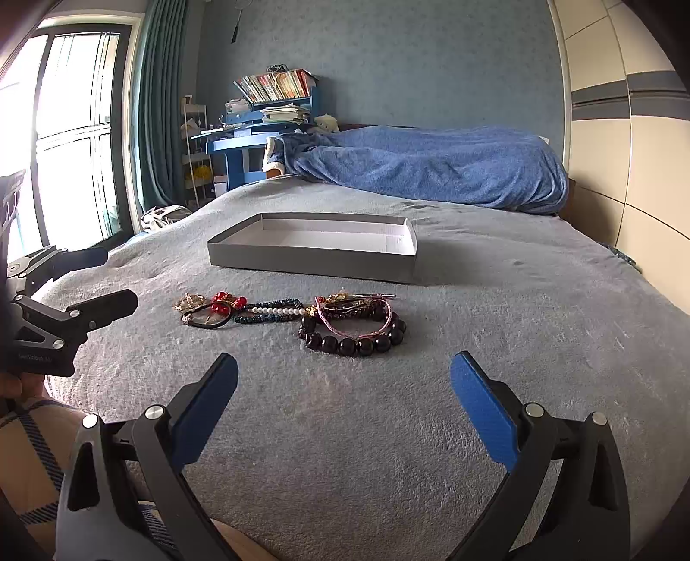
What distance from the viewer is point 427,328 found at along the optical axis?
24.3 cm

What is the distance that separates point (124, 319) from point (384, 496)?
314mm

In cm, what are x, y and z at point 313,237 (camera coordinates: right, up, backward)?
(-5.2, 8.4, -47.6)

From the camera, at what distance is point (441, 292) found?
0.305 meters

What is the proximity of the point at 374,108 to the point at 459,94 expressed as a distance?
629mm

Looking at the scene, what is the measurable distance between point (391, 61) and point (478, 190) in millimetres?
1316

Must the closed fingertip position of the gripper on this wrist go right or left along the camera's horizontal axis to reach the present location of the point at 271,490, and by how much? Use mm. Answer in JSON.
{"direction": "left", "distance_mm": 39}

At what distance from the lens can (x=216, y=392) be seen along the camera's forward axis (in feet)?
0.281

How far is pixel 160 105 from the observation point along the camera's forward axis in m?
1.348

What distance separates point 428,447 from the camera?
132mm

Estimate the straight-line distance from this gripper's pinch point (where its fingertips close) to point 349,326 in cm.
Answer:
11.8

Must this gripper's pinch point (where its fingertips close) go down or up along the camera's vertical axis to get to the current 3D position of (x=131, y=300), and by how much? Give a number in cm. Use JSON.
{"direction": "up", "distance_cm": 2.5}

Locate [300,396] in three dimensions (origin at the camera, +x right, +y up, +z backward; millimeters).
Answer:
(-29, -78, -171)

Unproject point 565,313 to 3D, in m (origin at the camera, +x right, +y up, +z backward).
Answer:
(0.289, -0.040, -0.251)

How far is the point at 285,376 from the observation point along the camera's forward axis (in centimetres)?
18.8

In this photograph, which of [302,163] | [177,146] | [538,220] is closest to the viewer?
[538,220]

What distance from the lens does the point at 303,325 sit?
9.12 inches

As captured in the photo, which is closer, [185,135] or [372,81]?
[372,81]

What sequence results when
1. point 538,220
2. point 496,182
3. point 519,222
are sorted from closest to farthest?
point 519,222 → point 538,220 → point 496,182

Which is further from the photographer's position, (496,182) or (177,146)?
(177,146)

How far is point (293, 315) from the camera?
0.837 feet

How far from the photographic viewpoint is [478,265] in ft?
1.254

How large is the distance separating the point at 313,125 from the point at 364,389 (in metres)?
1.886

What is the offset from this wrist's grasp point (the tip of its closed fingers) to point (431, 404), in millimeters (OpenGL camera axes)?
(60, -47, -33)

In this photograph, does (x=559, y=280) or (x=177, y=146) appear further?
(x=177, y=146)

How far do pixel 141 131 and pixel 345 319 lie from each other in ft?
7.065

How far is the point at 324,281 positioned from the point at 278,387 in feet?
0.559
